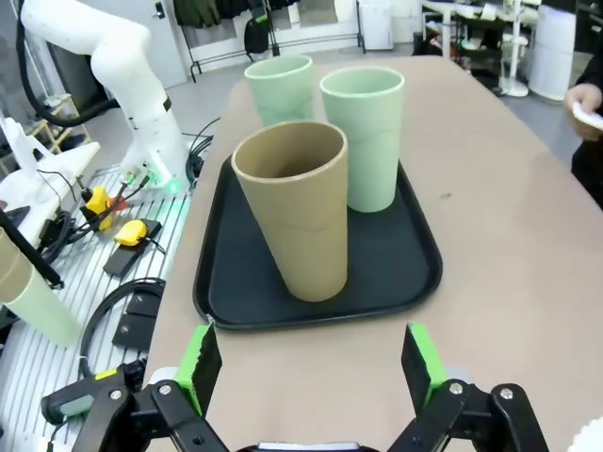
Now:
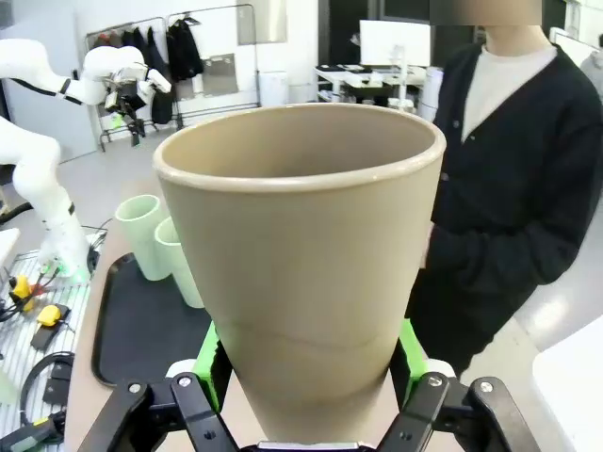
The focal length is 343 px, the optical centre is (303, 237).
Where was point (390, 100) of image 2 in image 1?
[504, 36]
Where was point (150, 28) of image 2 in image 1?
out of view
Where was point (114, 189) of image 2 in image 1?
[207, 117]
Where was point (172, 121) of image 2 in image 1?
[268, 50]
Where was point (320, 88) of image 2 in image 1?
[428, 19]
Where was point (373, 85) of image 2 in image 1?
[486, 17]
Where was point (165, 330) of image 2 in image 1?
hidden
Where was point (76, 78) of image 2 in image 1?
[162, 11]
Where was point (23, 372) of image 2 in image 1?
[90, 305]
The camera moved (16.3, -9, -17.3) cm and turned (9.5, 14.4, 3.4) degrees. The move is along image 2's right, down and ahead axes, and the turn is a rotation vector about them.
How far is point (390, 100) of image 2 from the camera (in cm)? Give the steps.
In image 1: (504, 36)
Lens distortion: too large to triangulate
Depth ≈ 291.9 cm
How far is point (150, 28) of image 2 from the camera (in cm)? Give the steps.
In image 1: out of view, so can't triangulate
Depth ≈ 305.3 cm
